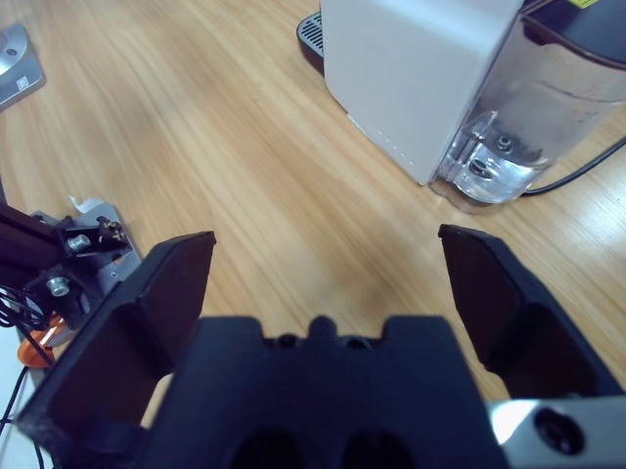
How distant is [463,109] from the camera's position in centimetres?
20.3

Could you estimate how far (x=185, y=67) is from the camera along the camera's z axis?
0.380 meters

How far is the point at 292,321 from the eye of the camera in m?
0.259

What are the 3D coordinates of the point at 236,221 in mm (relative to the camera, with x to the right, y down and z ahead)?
(-87, -28, 297)

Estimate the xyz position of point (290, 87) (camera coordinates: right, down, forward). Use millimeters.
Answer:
(-38, -199, 358)

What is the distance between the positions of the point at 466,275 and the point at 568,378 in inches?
1.71

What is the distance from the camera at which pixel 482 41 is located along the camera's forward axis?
0.163 meters

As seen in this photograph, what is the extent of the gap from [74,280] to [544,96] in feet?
1.214

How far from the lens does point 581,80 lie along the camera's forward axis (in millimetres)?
143

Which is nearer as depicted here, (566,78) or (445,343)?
(445,343)

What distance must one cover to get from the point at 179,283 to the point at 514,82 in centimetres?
20.7

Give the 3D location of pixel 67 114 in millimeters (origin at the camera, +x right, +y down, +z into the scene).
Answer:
(-325, -172, 364)

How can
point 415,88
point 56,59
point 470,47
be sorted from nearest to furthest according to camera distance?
point 470,47
point 415,88
point 56,59

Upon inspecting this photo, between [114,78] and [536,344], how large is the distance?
51.8cm

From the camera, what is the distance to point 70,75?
1.280 feet

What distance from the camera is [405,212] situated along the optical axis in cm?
29.1

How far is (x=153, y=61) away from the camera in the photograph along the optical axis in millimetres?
389

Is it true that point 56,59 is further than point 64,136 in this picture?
Yes

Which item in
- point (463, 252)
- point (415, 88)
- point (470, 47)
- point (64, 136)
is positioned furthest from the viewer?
point (64, 136)

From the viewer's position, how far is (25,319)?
0.782ft

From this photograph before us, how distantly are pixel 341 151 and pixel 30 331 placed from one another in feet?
1.099

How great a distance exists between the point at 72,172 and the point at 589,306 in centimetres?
54.5

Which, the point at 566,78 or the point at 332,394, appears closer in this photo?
the point at 332,394
